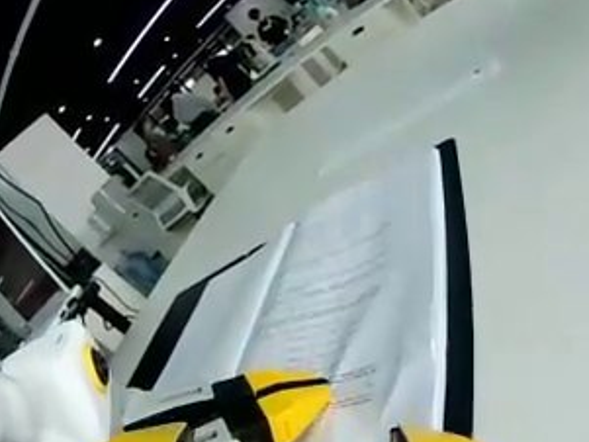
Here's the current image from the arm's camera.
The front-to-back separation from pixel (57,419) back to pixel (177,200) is 3.198 metres.
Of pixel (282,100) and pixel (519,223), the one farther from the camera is pixel (282,100).
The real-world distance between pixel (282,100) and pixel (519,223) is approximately 3.086 metres.
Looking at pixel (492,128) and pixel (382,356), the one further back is pixel (492,128).
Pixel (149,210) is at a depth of 3.527 metres.
